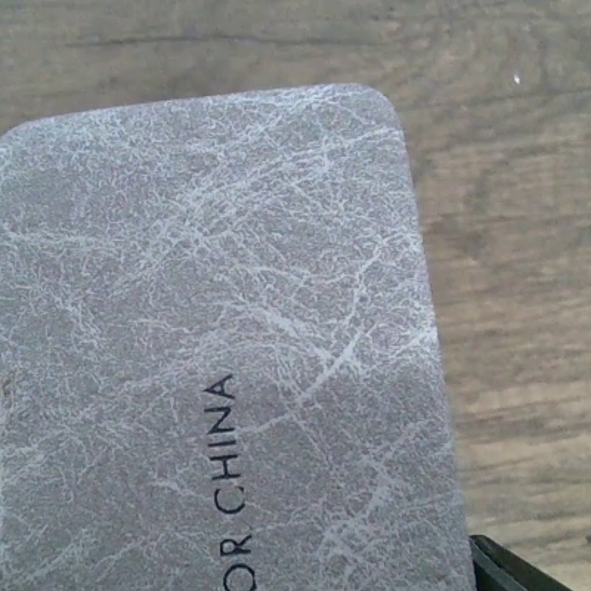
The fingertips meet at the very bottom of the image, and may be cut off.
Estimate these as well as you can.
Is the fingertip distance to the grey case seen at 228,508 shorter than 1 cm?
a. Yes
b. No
b. No

